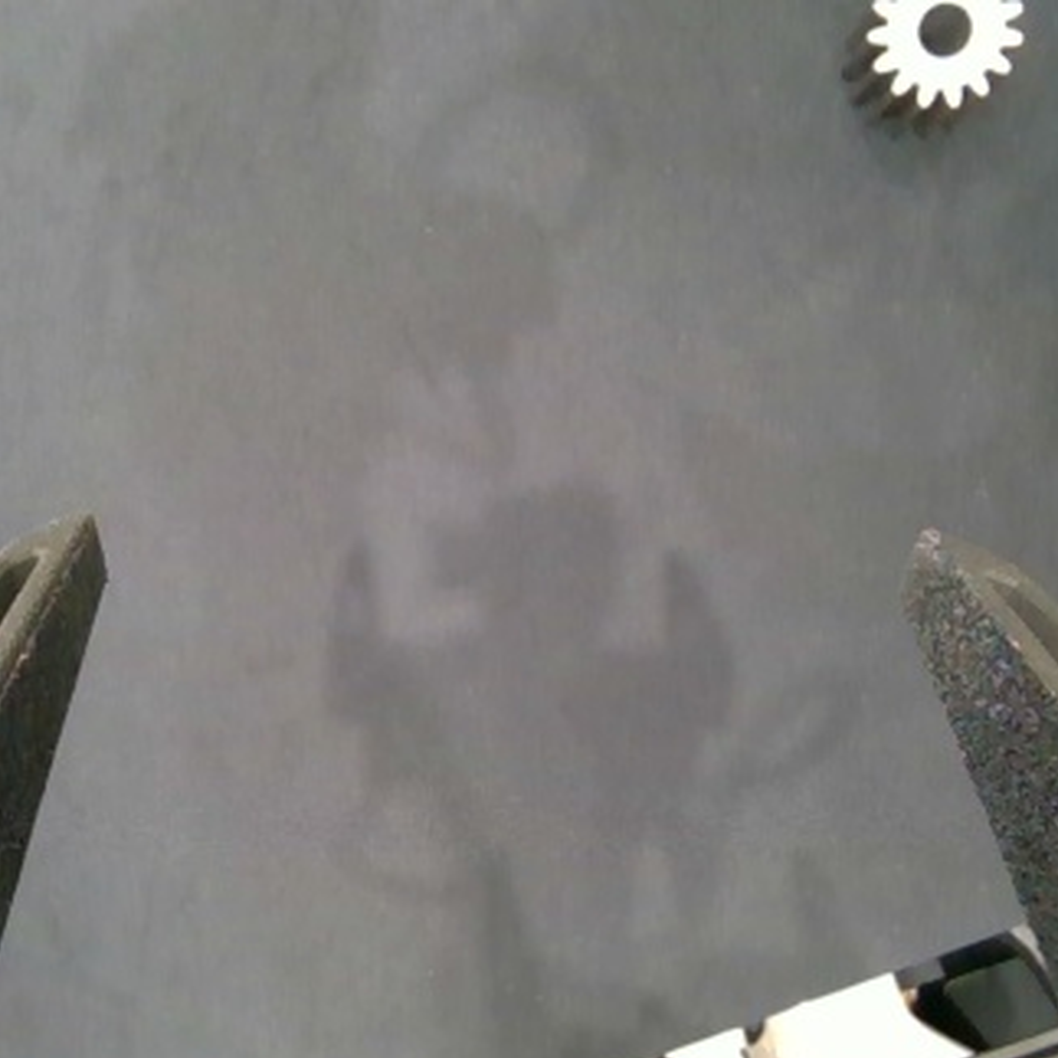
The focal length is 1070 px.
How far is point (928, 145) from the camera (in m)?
0.325
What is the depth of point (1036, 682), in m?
0.098
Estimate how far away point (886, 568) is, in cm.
34.2
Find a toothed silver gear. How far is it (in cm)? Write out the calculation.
Location: (928, 76)
Opposite edges: (879, 55), (1007, 55)
Size in the image = 1007 - 879 = 128 px
Physical size ≈ 3.5 cm
Depth = focal length × physical size / size in the image = 1070 × 3.5 / 128 = 29.3 cm
